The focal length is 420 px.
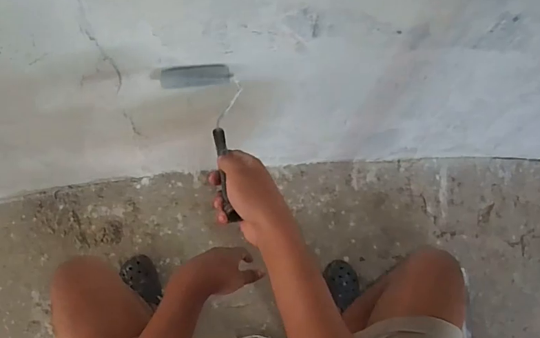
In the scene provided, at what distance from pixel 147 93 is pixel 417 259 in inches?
20.59

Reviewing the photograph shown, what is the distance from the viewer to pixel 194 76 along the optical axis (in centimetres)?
67.6

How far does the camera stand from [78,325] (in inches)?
17.97

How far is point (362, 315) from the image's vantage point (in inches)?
24.91

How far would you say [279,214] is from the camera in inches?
17.68

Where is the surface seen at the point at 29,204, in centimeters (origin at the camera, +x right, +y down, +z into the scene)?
(-64.8, 7.7, 101.8)

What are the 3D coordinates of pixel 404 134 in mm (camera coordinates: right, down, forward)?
(340, -98, 1036)

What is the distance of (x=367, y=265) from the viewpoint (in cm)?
108.4

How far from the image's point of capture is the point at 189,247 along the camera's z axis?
103.8 cm

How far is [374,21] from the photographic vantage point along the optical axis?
0.627 m

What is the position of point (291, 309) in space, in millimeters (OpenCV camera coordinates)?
(25, 148, 439)

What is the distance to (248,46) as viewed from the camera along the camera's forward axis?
0.658 m

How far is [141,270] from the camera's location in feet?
3.181
